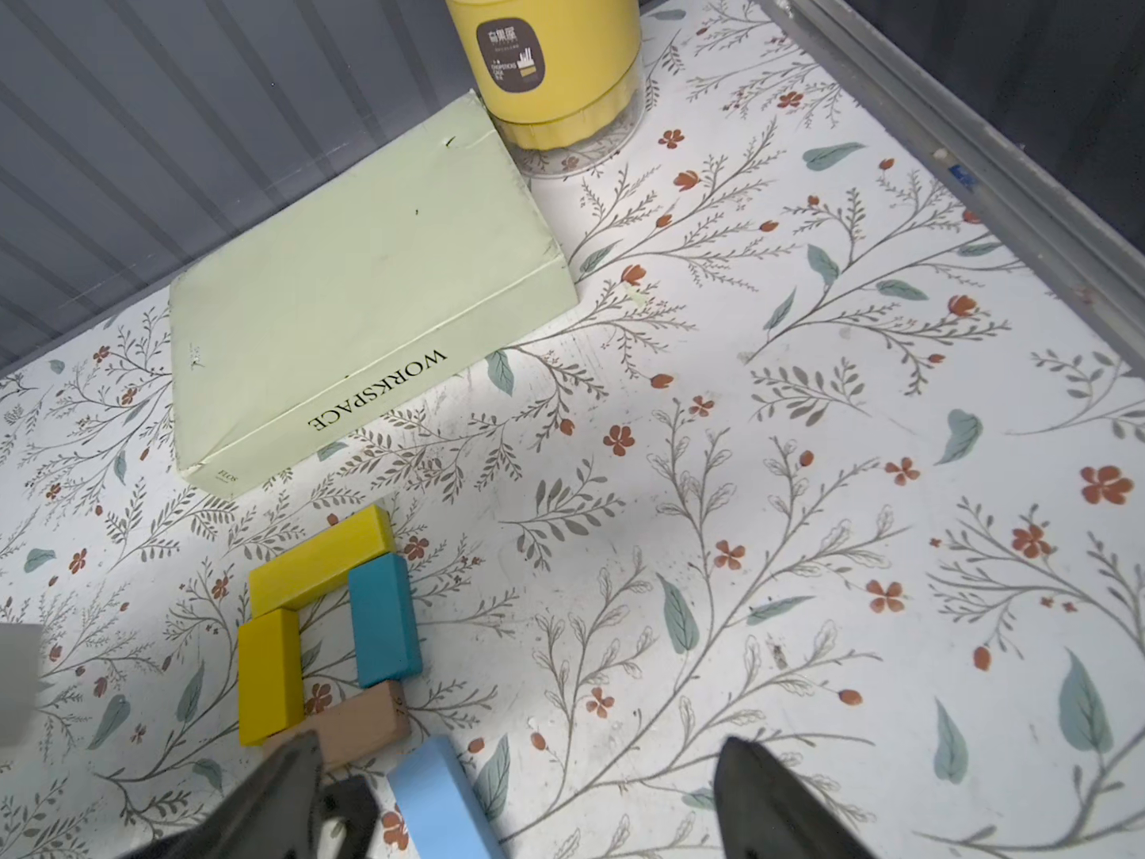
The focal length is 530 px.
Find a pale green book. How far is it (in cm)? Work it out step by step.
Pixel: (364, 280)
Edge pixels: (172, 401), (531, 194)
Size in pixels = √((531 − 172)² + (401 − 194)²) = 414 px
True size ≈ 27.2 cm
Distance from the camera = focal length × true size ÷ size in pixels = 530 × 27.2 ÷ 414 = 34.8 cm
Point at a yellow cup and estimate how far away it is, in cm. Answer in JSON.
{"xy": [545, 66], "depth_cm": 31.7}
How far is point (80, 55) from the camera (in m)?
0.397
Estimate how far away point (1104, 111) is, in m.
0.284
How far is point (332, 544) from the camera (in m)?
0.310
